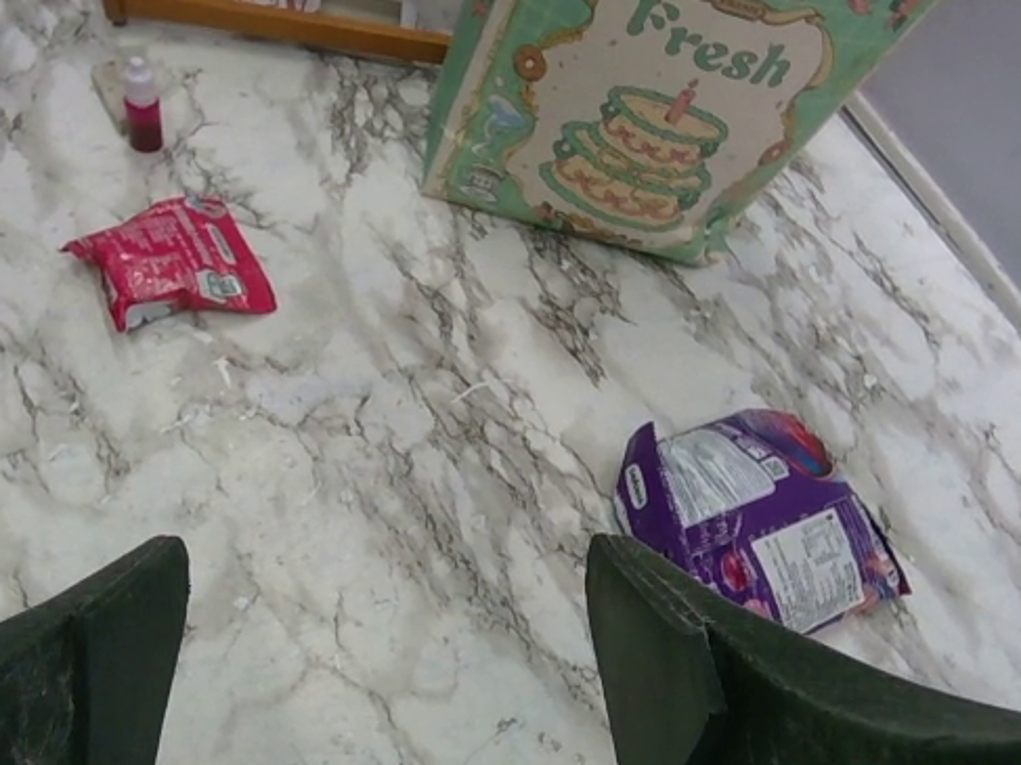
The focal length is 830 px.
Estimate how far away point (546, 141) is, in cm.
46.1
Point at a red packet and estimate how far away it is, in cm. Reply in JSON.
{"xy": [181, 256], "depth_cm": 44.4}
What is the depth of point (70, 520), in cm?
38.2
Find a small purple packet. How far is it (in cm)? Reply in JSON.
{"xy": [741, 497], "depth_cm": 39.7}
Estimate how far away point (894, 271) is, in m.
0.57
